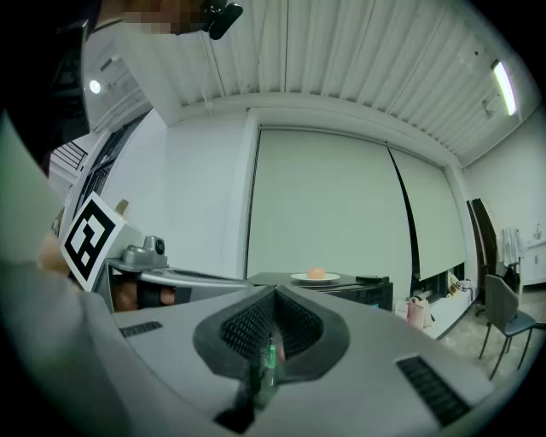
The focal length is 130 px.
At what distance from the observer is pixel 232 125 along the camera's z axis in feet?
3.835

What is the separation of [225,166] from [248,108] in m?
0.876

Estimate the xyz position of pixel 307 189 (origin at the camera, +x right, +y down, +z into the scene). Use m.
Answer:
(0.291, -0.290, 1.141)

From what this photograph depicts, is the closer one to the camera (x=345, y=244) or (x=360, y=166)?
(x=345, y=244)

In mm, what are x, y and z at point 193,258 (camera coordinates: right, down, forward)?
(-606, 276, 837)

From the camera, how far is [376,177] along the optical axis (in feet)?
3.971

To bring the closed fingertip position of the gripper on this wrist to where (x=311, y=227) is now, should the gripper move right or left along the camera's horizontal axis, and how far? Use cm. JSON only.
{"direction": "right", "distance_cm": 30.6}

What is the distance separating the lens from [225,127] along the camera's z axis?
1.165 metres

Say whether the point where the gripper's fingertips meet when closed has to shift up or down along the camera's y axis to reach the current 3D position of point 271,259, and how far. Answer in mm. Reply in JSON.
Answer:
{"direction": "down", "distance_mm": 241}

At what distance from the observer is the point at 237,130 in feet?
3.738

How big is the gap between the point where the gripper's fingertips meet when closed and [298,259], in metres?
0.919

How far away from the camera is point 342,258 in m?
0.986

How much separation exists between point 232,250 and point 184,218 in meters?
0.513

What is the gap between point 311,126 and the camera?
4.437ft

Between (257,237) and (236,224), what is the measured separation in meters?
0.227

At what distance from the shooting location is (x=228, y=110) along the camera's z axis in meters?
1.217

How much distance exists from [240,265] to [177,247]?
1.756ft

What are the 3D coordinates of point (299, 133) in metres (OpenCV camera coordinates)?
(0.277, -1.036, 1.350)

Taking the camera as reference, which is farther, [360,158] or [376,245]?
[360,158]

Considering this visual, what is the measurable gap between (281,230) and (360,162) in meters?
1.221

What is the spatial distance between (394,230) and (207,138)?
216.8 centimetres

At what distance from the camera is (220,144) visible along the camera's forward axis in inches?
43.14

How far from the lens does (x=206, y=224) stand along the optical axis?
0.894m

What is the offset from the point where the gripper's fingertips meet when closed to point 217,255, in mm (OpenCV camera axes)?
(-394, 189, 731)
